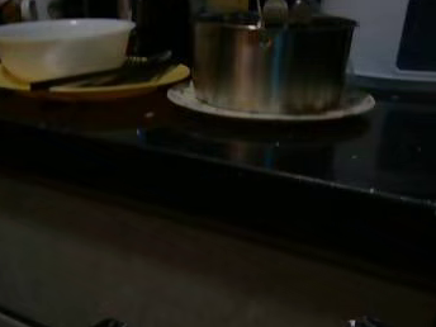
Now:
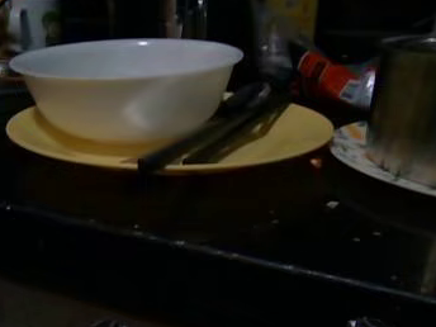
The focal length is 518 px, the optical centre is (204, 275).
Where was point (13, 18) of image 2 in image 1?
[24, 6]
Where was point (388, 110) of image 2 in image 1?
[202, 61]
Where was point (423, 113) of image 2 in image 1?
[215, 61]
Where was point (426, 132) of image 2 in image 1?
[218, 74]
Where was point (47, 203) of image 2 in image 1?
out of view
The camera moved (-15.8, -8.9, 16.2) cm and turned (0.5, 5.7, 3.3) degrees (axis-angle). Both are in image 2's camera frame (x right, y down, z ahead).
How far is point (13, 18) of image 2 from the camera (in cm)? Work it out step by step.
Match in image 1: (24, 6)
Lens distortion: small
Without the rotation = (24, 6) rotated by (-0.5, -5.7, -3.3) degrees = (-51, 13)
Parallax in x = -51 - 13 = -64 px
Pixels from centre = -51 - 204 = -255 px
Depth = (focal length * move right - pixels from centre * move ahead) / parallax = (518 * (-15.8) - (-255) * 16.2) / (-64) = (-8184.4 - (-4131)) / (-64) = -4053.4 / (-64) = 63.3 cm
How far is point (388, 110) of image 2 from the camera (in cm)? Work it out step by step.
Match in image 1: (202, 61)
Lens distortion: small
Without the rotation = (202, 61) rotated by (-0.5, -5.7, -3.3) degrees = (138, 67)
Parallax in x = 138 - 388 = -250 px
Pixels from centre = 138 - 204 = -66 px
Depth = (focal length * move right - pixels from centre * move ahead) / parallax = (518 * (-15.8) - (-66) * 16.2) / (-250) = (-8184.4 - (-1069.2)) / (-250) = -7115.2 / (-250) = 28.5 cm
